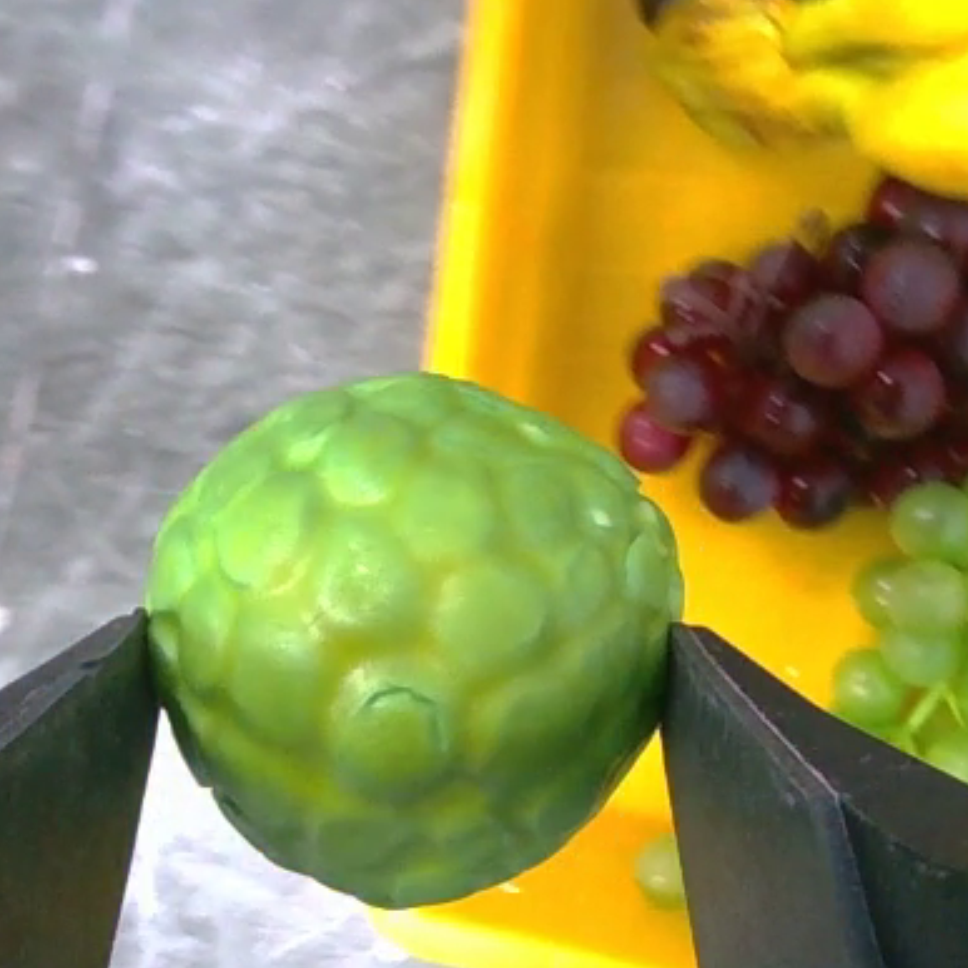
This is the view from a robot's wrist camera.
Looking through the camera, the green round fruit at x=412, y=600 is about 118 millimeters away.
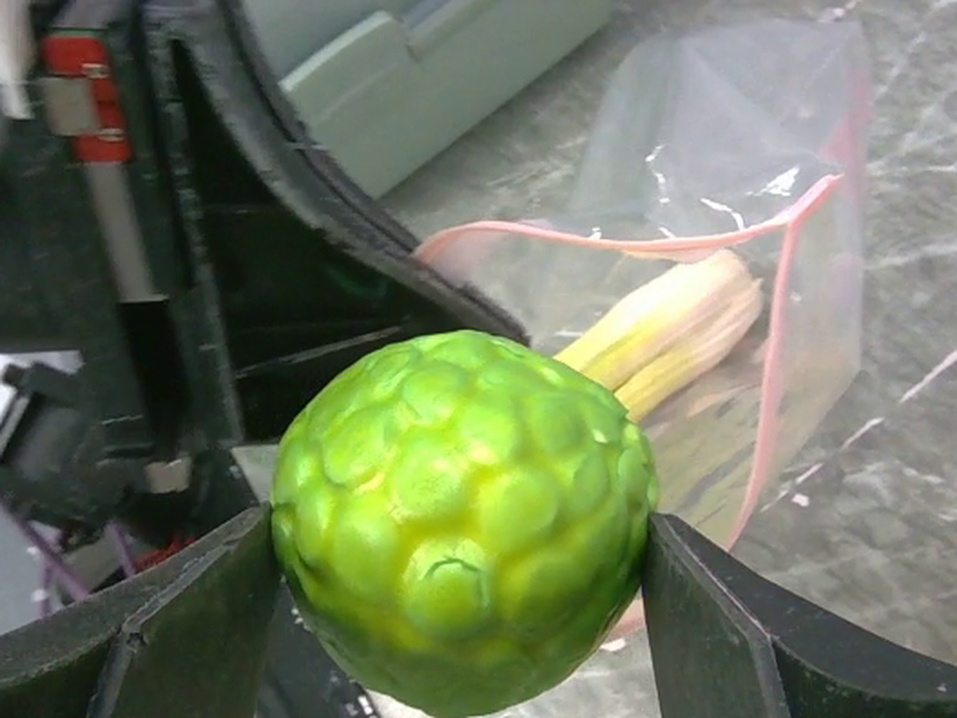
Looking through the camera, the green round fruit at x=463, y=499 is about 119 millimeters away.
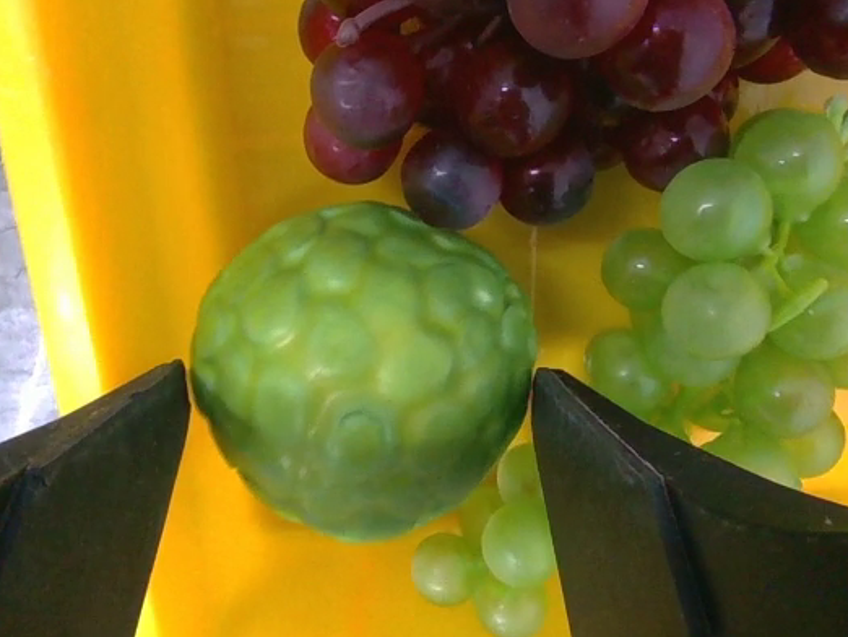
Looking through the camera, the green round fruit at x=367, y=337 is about 118 millimeters away.
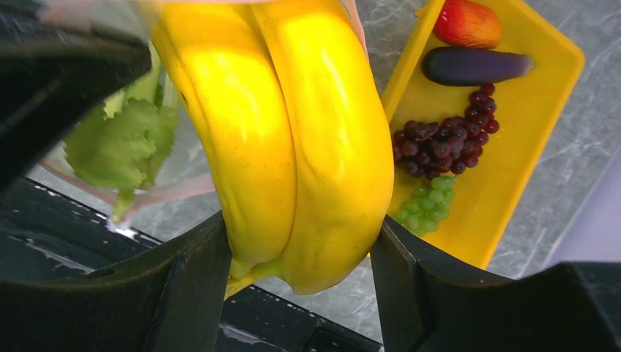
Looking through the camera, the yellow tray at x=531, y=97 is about 472 millimeters away.
